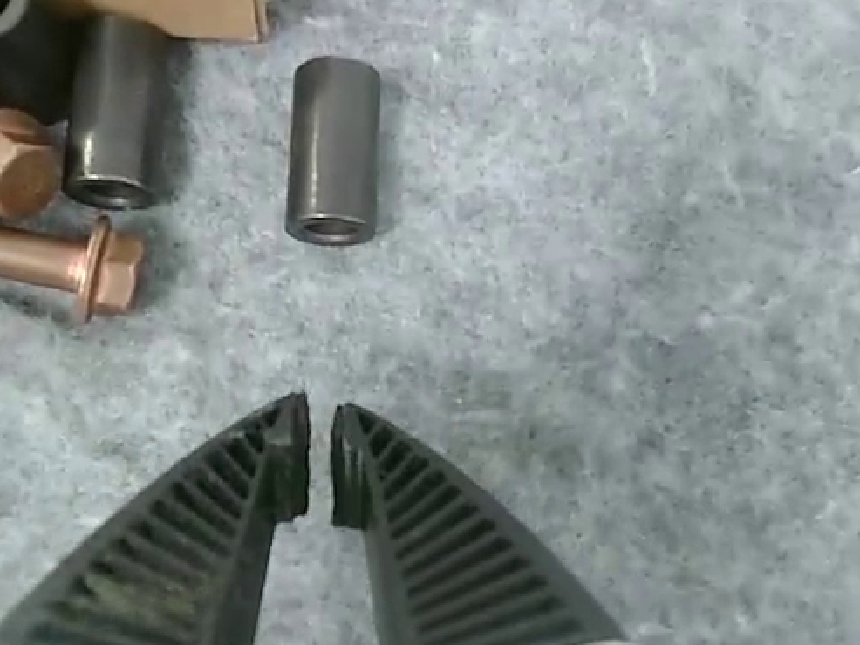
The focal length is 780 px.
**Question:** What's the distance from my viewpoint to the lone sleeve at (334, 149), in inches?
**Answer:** 6.2 in

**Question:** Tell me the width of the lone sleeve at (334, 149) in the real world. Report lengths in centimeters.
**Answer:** 1.8 cm

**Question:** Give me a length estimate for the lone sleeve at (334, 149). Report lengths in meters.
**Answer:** 0.038 m

